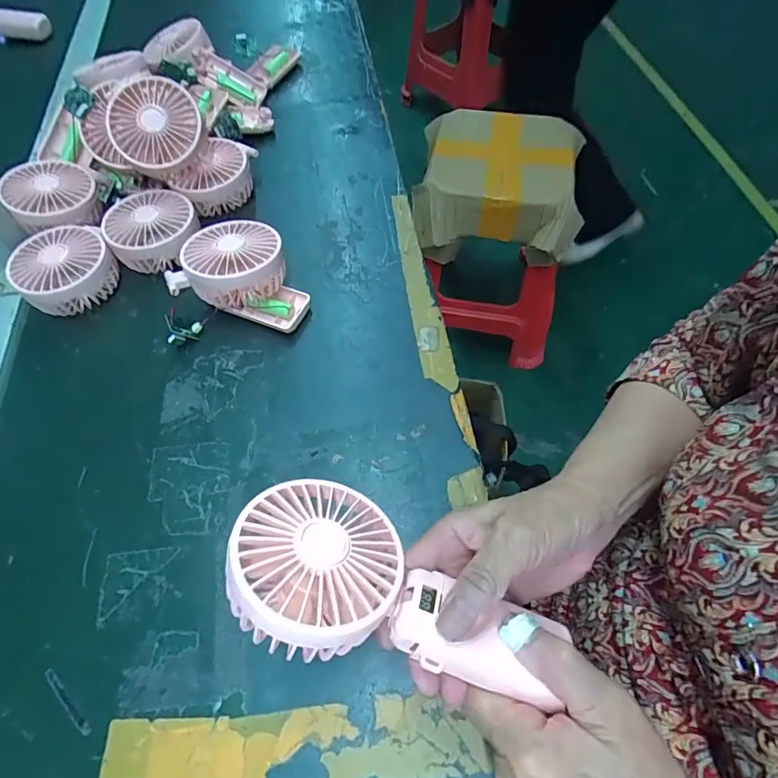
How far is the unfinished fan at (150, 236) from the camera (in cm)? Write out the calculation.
Edge pixels: (100, 227), (200, 227)
Actual size ~ 9.9 cm
Size in pixels = 200 - 100 = 100 px
Focal length ~ 480 px
Depth = focal length * actual size / size in pixels = 480 * 9.9 / 100 = 47.5 cm
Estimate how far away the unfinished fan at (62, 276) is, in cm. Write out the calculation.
Edge pixels: (5, 271), (119, 271)
Actual size ~ 10.9 cm
Size in pixels = 119 - 5 = 114 px
Depth = focal length * actual size / size in pixels = 480 * 10.9 / 114 = 45.9 cm
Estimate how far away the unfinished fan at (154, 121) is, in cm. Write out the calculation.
Edge pixels: (155, 75), (156, 179)
Actual size ~ 9.9 cm
Size in pixels = sqrt((156 - 155)**2 + (179 - 75)**2) = 104 px
Depth = focal length * actual size / size in pixels = 480 * 9.9 / 104 = 45.7 cm
